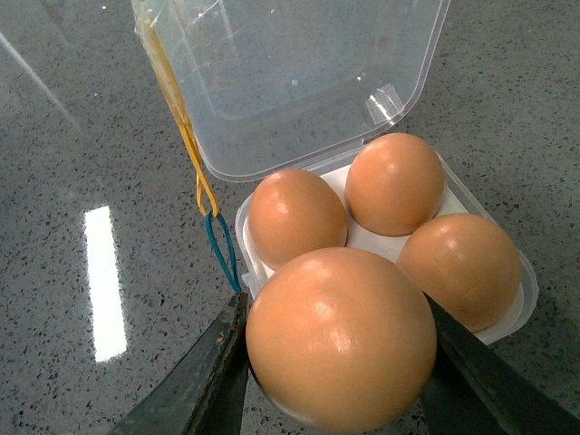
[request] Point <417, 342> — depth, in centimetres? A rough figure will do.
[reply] Its depth is about 7 cm.
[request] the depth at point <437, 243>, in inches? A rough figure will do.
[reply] I'd say 5 in.
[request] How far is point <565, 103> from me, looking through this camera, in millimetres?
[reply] Approximately 227 mm.
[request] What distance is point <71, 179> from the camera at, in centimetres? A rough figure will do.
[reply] 24 cm.
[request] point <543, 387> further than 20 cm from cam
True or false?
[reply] false
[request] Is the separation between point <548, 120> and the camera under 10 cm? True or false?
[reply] false
